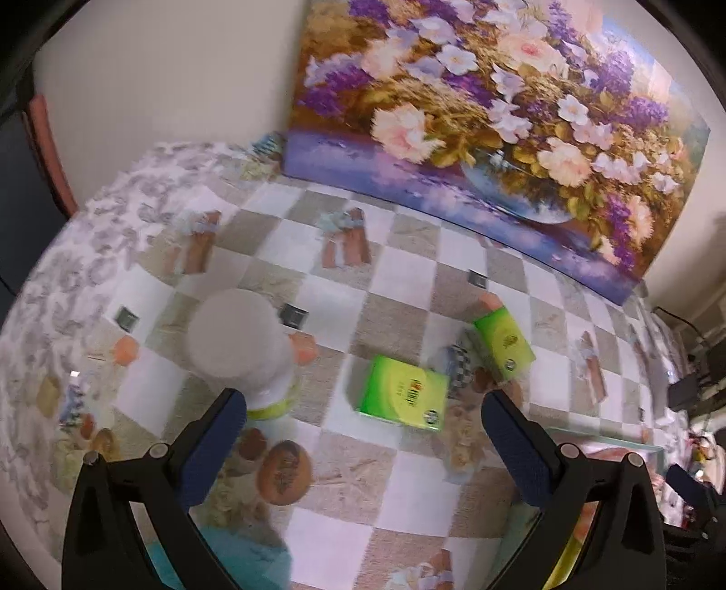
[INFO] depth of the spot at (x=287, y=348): 154 millimetres
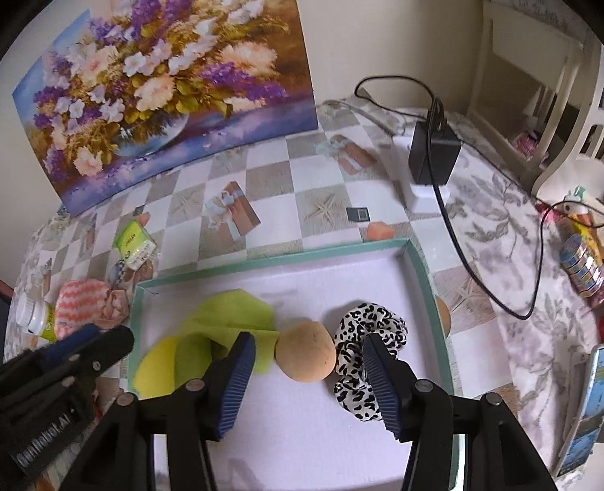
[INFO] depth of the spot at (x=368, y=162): 316 millimetres
